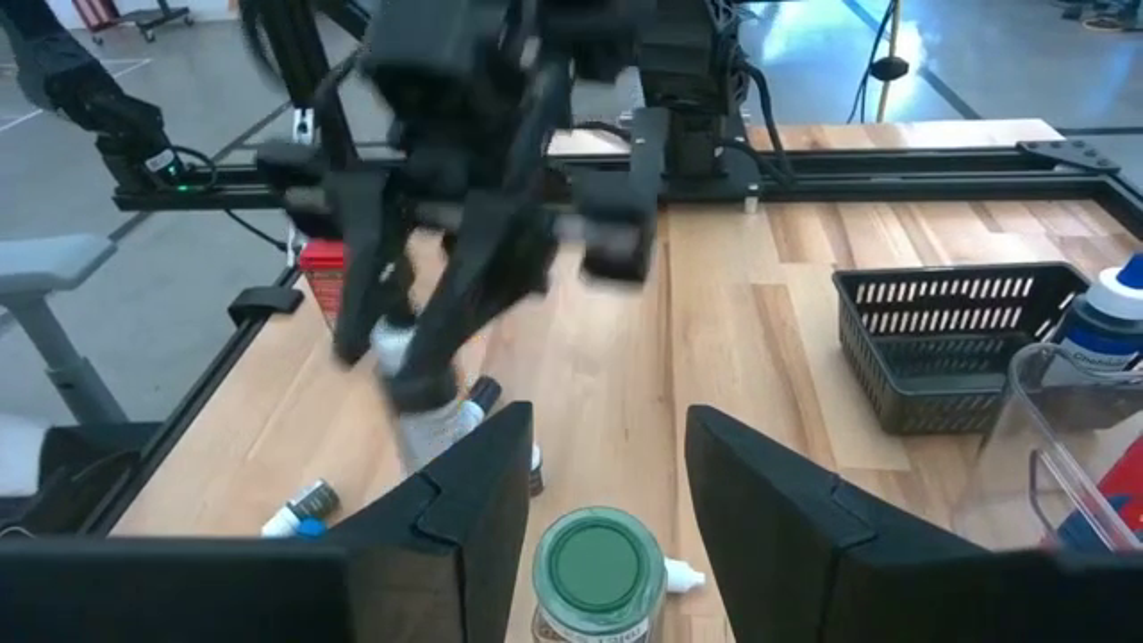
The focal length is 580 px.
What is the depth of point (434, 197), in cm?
25.8
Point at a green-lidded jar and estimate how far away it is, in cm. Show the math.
Position in the image: (599, 563)
Opposite edges: (531, 574), (667, 574)
Apparent size = 667 - 531 = 136 px
Actual size ~ 4.5 cm
Depth = focal length * actual size / apparent size = 580 * 4.5 / 136 = 19.2 cm
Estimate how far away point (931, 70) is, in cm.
303.6
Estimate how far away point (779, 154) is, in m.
0.592
